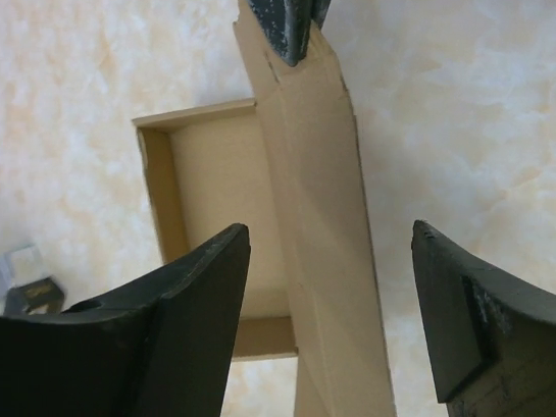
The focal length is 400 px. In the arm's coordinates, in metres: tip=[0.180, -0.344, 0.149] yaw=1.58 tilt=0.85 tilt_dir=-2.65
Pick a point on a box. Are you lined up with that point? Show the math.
Box: pixel (200, 167)
Going straight down, the gripper lands at: (330, 231)
Gap right in the image ≈ -0.180 m
Gap up in the image ≈ 0.006 m
Image right, in the arm's axes = (cos(yaw), sin(yaw)) = (cos(1.58), sin(1.58)) = (-0.009, 1.000)
Image up, in the arm's axes = (-sin(yaw), cos(yaw)) = (-1.000, -0.009)
Move = gap right × image right + gap up × image up = -0.180 × (-0.009, 1.000) + 0.006 × (-1.000, -0.009) = (-0.004, -0.180) m
Goal = tip + move = (0.180, -0.344) + (-0.004, -0.180) = (0.176, -0.524) m
Length of the move = √((-0.004)² + (-0.180)²) = 0.180 m
Lined up (within 0.02 m)? 0.180 ≥ 0.02, so no
